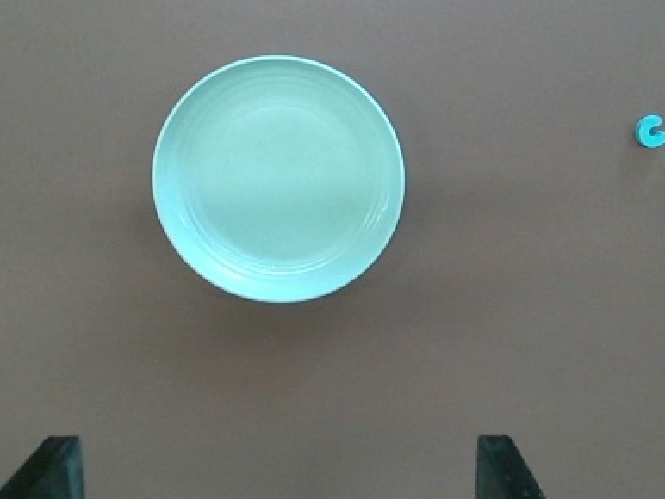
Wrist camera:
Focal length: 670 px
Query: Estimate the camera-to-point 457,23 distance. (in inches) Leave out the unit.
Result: 20.1
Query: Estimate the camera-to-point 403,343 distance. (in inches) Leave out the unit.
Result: 23.0
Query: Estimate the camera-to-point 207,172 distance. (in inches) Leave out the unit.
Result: 21.0
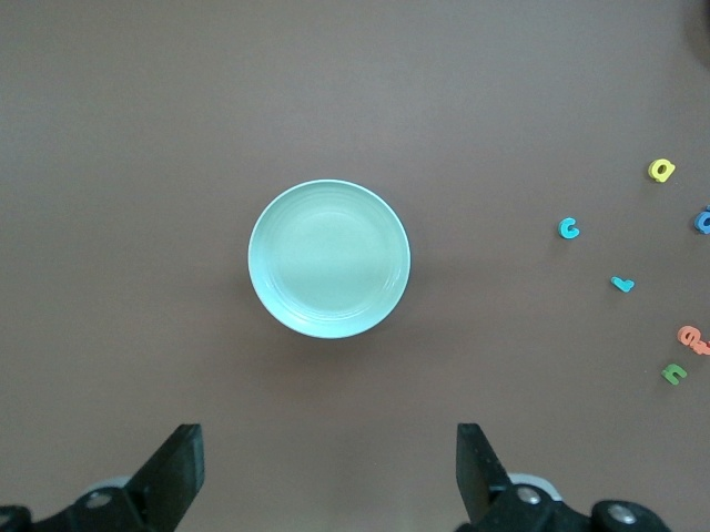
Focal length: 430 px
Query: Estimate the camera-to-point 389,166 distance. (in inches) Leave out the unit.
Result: 20.7
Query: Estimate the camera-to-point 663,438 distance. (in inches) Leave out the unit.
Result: 23.7
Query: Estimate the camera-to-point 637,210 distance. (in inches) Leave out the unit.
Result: 21.1
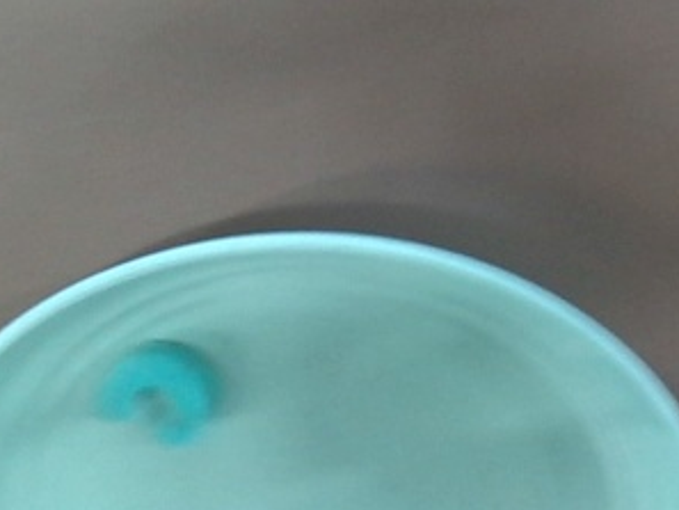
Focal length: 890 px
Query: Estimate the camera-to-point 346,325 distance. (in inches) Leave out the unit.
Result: 7.9
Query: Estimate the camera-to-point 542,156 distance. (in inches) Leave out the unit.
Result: 7.6
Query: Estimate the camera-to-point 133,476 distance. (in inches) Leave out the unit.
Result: 8.7
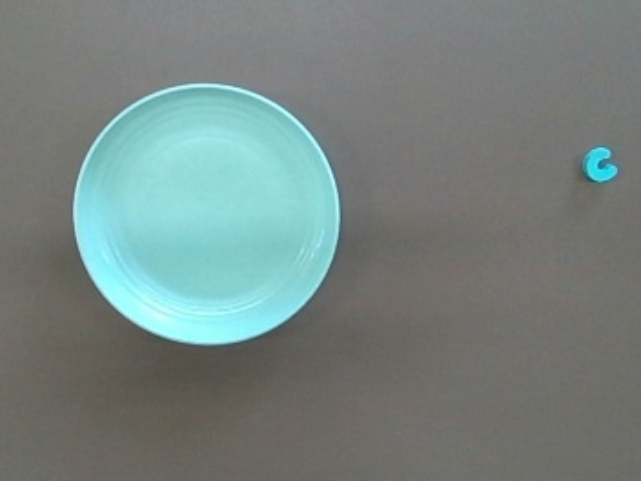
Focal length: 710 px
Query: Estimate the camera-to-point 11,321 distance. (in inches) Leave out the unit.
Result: 21.4
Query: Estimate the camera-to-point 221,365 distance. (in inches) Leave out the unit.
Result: 22.4
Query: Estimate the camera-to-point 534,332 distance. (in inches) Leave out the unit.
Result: 23.1
